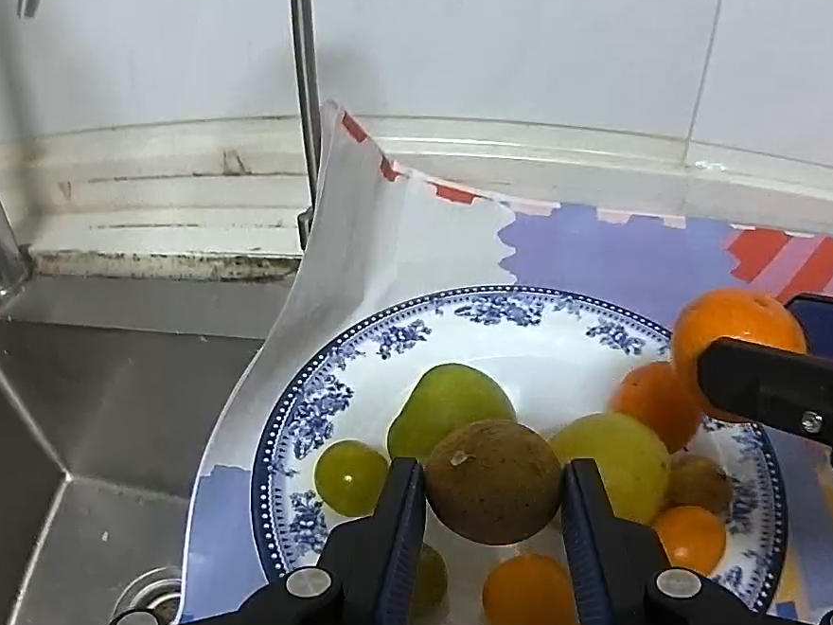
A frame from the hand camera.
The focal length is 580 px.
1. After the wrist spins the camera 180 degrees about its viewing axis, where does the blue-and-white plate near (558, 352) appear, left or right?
left
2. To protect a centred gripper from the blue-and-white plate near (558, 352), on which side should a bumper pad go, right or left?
right
